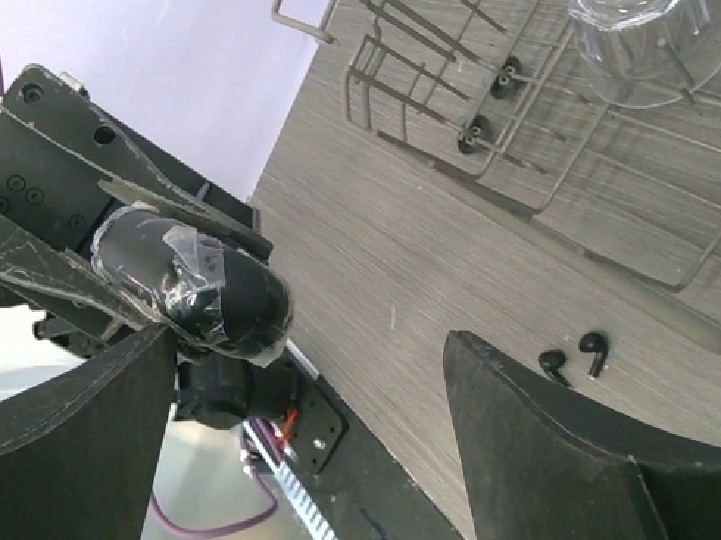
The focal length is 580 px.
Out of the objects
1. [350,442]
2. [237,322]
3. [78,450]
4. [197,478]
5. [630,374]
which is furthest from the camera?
[197,478]

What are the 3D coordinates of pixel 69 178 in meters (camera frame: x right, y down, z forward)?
(-0.108, -0.034, 0.207)

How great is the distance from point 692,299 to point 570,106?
0.561ft

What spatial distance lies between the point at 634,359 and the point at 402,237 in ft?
0.77

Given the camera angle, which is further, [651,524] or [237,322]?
[237,322]

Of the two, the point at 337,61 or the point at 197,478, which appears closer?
the point at 337,61

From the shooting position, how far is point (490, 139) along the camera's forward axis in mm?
495

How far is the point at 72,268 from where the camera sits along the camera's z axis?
173 millimetres

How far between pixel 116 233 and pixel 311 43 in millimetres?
672

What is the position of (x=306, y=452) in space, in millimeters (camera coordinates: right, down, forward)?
(-55, 185, 580)

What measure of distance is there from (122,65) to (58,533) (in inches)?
26.92

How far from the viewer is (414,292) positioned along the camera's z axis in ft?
1.74

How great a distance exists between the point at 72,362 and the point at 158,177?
23.8 cm

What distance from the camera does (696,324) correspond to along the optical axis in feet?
1.20

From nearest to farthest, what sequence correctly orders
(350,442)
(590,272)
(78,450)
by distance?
(78,450) < (590,272) < (350,442)

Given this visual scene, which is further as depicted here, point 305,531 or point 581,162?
point 305,531

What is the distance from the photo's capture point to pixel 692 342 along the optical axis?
366 mm

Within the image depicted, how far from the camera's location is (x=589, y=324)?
0.41 metres

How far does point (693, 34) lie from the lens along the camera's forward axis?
31.0cm

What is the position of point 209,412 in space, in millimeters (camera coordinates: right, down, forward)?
(-138, 130, 516)

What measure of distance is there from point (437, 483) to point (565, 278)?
0.634ft

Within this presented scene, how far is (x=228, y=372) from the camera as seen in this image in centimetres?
52.8

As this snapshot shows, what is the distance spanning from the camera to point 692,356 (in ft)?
1.20
